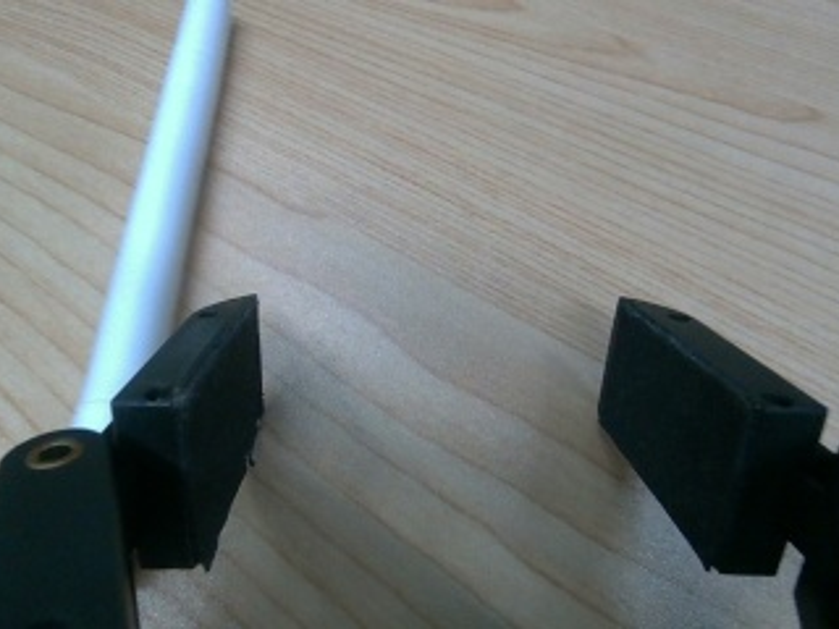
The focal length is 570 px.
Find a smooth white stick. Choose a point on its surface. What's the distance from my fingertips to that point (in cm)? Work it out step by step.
Where the fingertips would meet: at (421, 347), depth ≈ 11.2 cm
Smooth white stick: at (156, 224), depth ≈ 12.1 cm
Ahead = object depth − fingertip depth = 12.1 − 11.2 = 0.9 cm
Right of the fingertips ≈ -5.6 cm
Down from the fingertips ≈ -2.6 cm
Straight-line distance = √(ahead² + right² + down²) = √(0.9² + (-5.6)² + (-2.6)²) = 6.2 cm
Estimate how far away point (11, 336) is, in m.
0.12
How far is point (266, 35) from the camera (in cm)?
16.1
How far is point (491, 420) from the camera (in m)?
0.11
